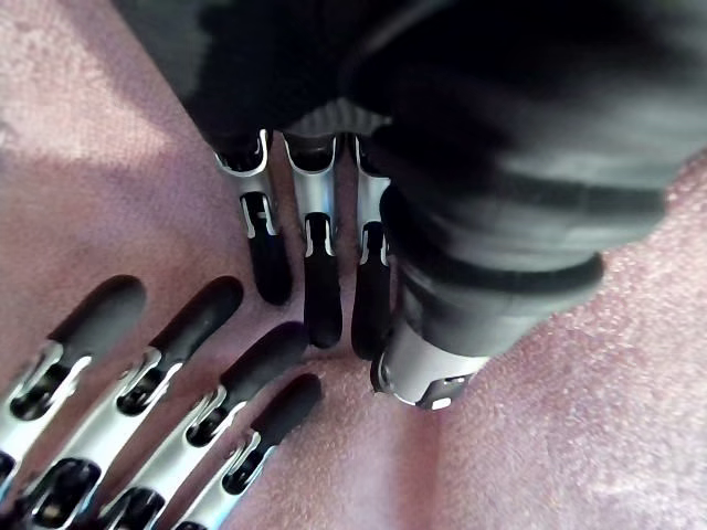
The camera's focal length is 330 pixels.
1. From the camera's point of view, how much farther is the spot at column 366, row 129 than the spot at column 577, row 207? Reply in plain English.
Close to 3.9 centimetres.
2. Find the depth of the spot at column 285, row 178. Reply in plain English.
Roughly 13.9 centimetres.
3. What distance is the spot at column 327, row 257 from the camera at? Reply in plain English.
Depth: 14.5 centimetres.
